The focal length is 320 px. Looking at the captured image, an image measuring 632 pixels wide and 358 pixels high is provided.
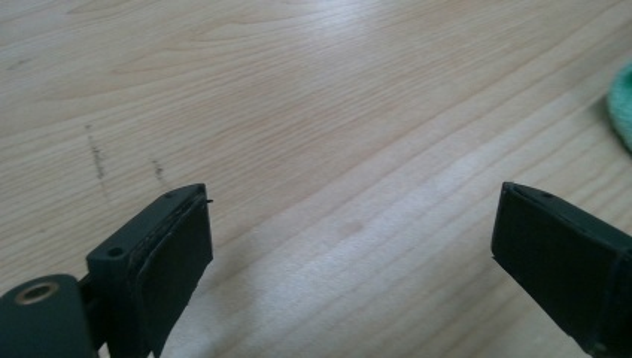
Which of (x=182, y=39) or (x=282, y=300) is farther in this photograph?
(x=182, y=39)

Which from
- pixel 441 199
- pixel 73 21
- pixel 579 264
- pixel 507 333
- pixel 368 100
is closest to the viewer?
pixel 579 264

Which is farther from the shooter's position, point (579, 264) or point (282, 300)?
point (282, 300)

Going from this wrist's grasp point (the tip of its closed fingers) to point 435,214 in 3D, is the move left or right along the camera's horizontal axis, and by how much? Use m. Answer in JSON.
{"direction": "right", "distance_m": 0.035}

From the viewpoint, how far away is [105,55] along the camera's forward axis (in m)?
0.16

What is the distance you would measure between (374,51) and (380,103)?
0.03 meters

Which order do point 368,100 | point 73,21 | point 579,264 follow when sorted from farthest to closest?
point 73,21
point 368,100
point 579,264

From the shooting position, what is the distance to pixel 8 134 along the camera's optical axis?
139 mm

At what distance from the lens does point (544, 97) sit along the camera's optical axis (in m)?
0.14

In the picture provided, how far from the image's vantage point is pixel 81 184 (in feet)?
0.42

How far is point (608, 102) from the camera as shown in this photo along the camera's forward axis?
0.448 feet

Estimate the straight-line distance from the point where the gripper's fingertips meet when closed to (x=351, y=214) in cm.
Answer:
1.0

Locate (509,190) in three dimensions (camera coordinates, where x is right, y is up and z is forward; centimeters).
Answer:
(5.2, -0.3, 8.6)

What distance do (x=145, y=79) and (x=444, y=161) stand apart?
0.14 meters

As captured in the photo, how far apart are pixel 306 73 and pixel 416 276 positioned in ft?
0.33

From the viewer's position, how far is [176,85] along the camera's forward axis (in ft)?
0.49

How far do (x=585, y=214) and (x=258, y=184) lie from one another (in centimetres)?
10.0

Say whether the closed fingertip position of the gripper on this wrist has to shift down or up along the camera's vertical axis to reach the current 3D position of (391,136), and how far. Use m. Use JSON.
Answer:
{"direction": "up", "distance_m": 0.025}

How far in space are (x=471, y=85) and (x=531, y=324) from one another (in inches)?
3.93

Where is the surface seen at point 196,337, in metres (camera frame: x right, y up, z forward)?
(-0.039, -0.051, 0.103)

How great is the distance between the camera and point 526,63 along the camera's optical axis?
0.15 metres

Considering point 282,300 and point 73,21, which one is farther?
point 73,21

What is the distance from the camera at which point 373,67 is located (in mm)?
153

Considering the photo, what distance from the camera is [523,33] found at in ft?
0.53

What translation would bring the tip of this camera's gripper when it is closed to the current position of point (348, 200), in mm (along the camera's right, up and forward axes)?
(3, -1, 10)

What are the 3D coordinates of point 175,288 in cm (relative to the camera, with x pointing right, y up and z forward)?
(-3.2, -2.5, 7.3)

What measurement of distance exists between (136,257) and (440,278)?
9.3 centimetres
